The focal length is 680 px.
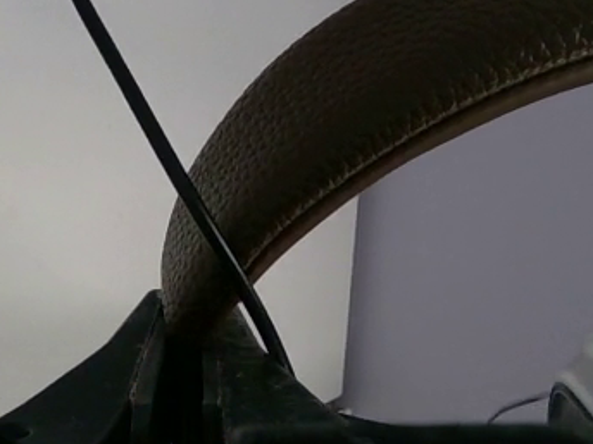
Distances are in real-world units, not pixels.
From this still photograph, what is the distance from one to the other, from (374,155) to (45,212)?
1.283 feet

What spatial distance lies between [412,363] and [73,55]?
0.591 metres

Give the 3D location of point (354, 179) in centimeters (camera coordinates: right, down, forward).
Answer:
(0.8, -0.6, 10.1)

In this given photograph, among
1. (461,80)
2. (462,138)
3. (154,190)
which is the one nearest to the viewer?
(461,80)

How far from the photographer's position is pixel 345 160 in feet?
0.326

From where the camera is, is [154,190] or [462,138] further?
[462,138]

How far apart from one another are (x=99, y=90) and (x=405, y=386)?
1.881 ft

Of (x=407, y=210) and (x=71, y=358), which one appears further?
(x=407, y=210)

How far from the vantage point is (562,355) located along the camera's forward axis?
782 mm

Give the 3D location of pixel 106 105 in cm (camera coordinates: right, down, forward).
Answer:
(-14.0, -8.5, 48.4)

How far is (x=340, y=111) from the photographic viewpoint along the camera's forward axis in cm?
10.2

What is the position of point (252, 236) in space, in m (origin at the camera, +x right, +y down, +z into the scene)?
(-0.007, 0.002, 0.104)

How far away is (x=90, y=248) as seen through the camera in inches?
19.10

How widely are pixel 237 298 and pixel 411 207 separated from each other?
772mm

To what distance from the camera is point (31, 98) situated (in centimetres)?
42.6

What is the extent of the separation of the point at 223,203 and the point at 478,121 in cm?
4.0

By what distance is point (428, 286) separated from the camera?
2.809 feet

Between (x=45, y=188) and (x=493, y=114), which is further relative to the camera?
(x=45, y=188)

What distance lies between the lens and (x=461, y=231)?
0.835m

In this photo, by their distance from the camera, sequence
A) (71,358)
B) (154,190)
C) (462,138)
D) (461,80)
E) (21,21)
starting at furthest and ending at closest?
(462,138) > (154,190) > (71,358) > (21,21) > (461,80)

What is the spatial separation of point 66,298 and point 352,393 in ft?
1.748

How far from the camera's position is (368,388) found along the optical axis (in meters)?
0.900

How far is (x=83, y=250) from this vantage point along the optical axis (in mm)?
479
